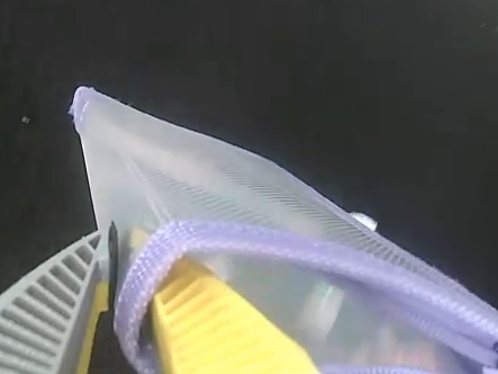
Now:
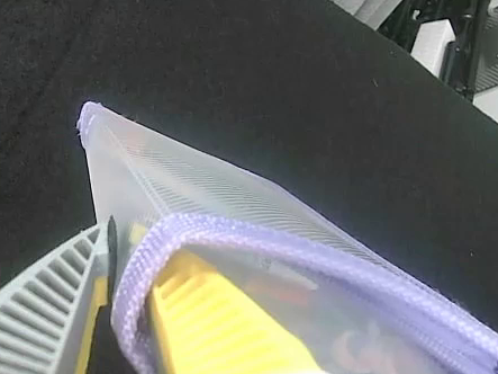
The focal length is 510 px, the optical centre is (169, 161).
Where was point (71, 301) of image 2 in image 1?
on the gripper
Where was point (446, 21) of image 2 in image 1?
out of view
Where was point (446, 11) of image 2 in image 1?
out of view
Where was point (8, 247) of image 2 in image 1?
out of view
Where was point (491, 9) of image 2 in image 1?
out of view
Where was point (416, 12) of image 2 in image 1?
out of view
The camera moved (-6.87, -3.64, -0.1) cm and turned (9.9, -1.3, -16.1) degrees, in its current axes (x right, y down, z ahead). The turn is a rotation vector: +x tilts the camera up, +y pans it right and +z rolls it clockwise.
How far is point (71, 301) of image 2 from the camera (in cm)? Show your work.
Same point in image 1: it moves with the camera, so can't triangulate
Estimated depth ~ 10.3 cm
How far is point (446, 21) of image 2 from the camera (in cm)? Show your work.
Same point in image 1: out of view, so can't triangulate
Estimated depth ~ 124.9 cm
